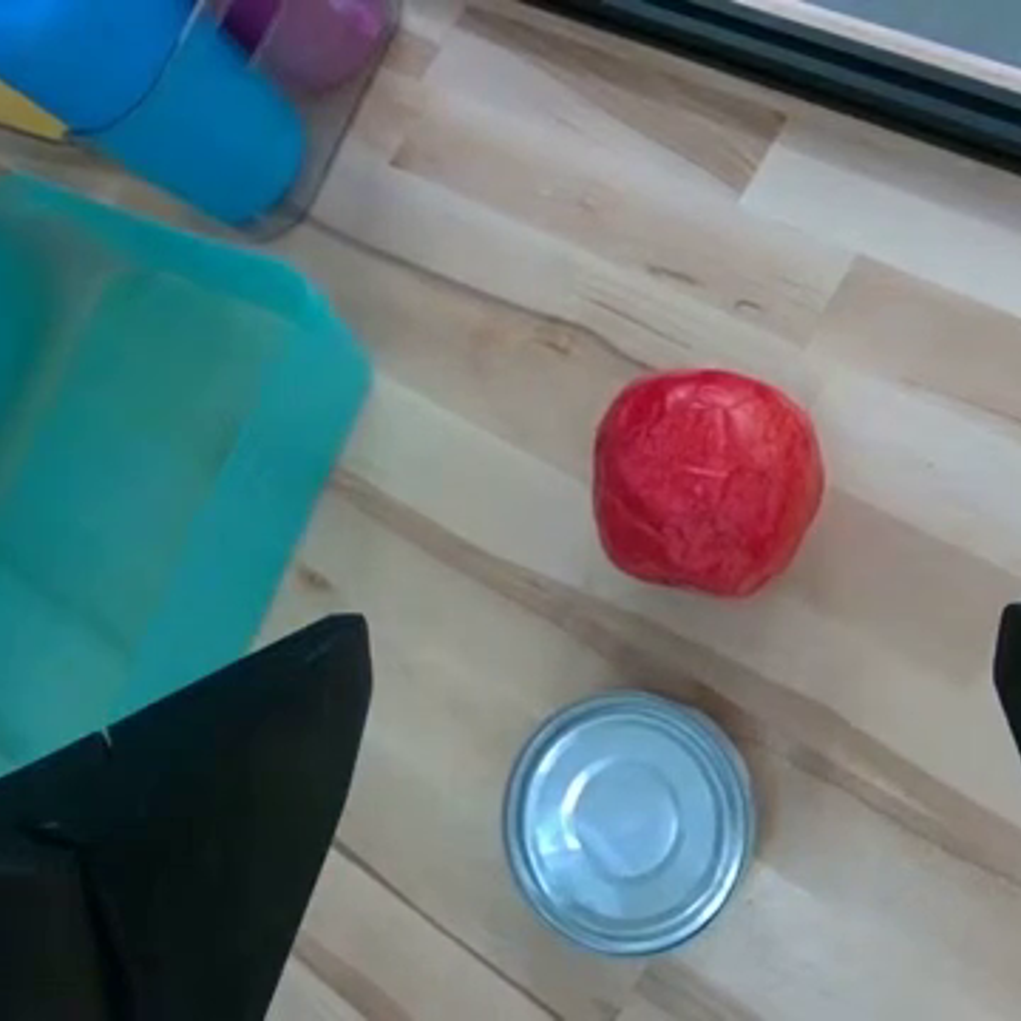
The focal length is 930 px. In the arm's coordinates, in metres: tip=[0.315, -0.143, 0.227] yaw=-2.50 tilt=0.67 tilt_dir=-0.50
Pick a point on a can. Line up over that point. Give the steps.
Can: at (625, 823)
Going straight down, the gripper lands at: (852, 710)
Gap right in the picture ≈ -0.073 m
Gap up in the picture ≈ -0.038 m
Picture right, in the arm's axes = (cos(yaw), sin(yaw)) = (cos(-2.50), sin(-2.50)) = (-0.801, -0.598)
Picture up, in the arm's axes = (-sin(yaw), cos(yaw)) = (0.598, -0.801)
Move = gap right × picture right + gap up × picture up = -0.073 × (-0.801, -0.598) + (-0.038) × (0.598, -0.801) = (0.036, 0.074) m
Target = tip + move = (0.315, -0.143) + (0.036, 0.074) = (0.351, -0.069) m
Distance to move = √(0.036² + 0.074²) = 0.082 m
Lined up before the move (within 0.02 m)? 0.082 ≥ 0.02, so no
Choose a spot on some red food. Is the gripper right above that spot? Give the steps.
Red food: at (704, 480)
Going straight down, the gripper lands at: (852, 710)
Gap right in the picture ≈ -0.035 m
Gap up in the picture ≈ 0.066 m
Picture right, in the arm's axes = (cos(yaw), sin(yaw)) = (cos(-2.50), sin(-2.50)) = (-0.801, -0.598)
Picture up, in the arm's axes = (-sin(yaw), cos(yaw)) = (0.598, -0.801)
Move = gap right × picture right + gap up × picture up = -0.035 × (-0.801, -0.598) + 0.066 × (0.598, -0.801) = (0.068, -0.032) m
Target = tip + move = (0.315, -0.143) + (0.068, -0.032) = (0.383, -0.175) m
Distance to move = √(0.068² + (-0.032)²) = 0.075 m
Lined up (within 0.02 m)? 0.075 ≥ 0.02, so no
